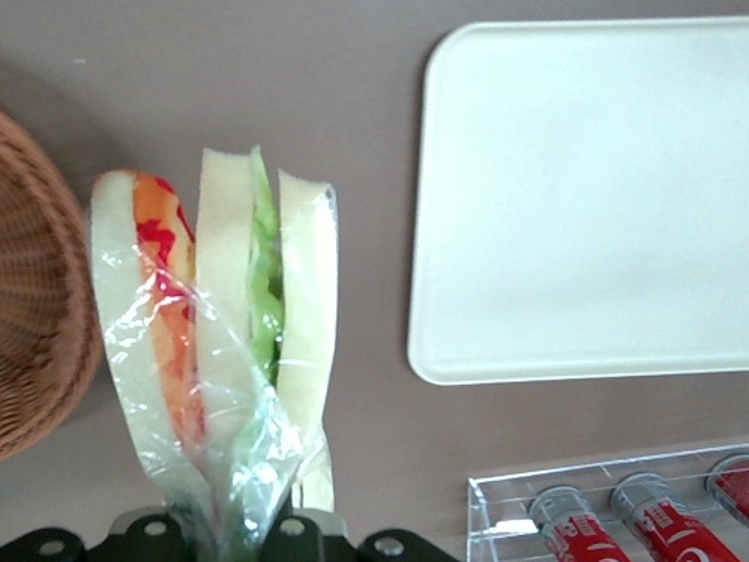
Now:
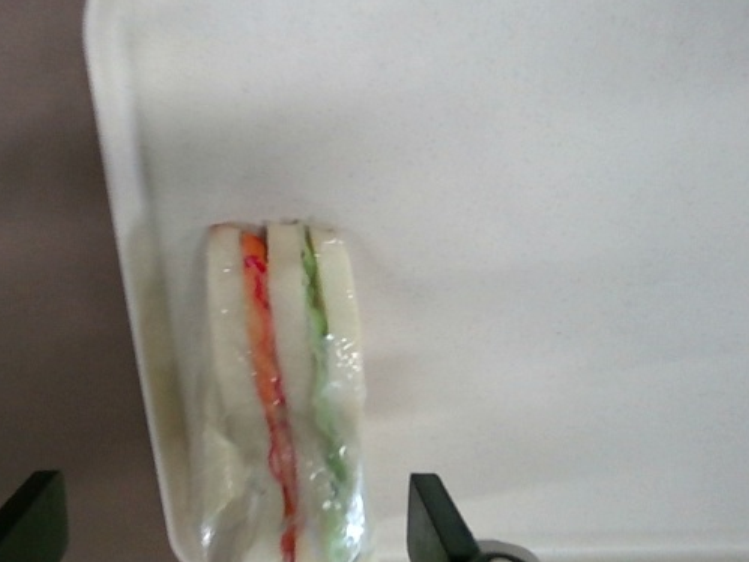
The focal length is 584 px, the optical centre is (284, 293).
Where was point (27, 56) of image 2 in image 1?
[387, 78]
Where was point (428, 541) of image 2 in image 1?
on the gripper
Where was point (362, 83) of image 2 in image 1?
[548, 97]
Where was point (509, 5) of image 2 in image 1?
[620, 63]
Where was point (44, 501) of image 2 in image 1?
on the gripper
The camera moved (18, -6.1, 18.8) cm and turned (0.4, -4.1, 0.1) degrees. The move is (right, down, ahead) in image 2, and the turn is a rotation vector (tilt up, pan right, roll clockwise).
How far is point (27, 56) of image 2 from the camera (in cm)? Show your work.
Same point in image 1: (387, 78)
Lens distortion: small
Corrected for the turn = (387, 78) rotated by (-0.4, 4.1, -0.1) degrees = (430, 79)
Disparity in x = 430 − 27 = 403 px
Pixels from centre = 430 − 284 = 146 px
Depth = (focal length × move right − pixels from centre × move ahead) ÷ disparity = (584 × 18 − 146 × 18.8) ÷ 403 = (10512 − 2744.8) ÷ 403 = 7767.2 ÷ 403 = 19.3 cm
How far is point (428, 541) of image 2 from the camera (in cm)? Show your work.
Same point in image 1: it moves with the camera, so can't triangulate
Depth ≈ 12.5 cm
